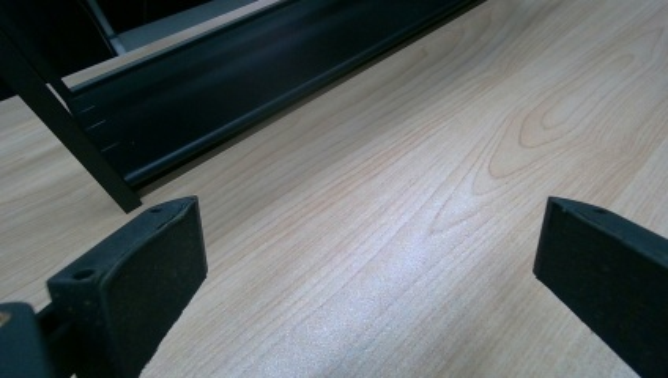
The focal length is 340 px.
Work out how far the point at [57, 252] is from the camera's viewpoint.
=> Approximately 9 in.
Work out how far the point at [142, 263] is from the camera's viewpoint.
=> Approximately 3 in.
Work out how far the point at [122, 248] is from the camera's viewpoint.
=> Approximately 3 in.
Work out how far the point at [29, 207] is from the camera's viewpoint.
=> Approximately 11 in.
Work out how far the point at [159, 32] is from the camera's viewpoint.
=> Approximately 52 in.
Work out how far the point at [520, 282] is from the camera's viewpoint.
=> Approximately 7 in.
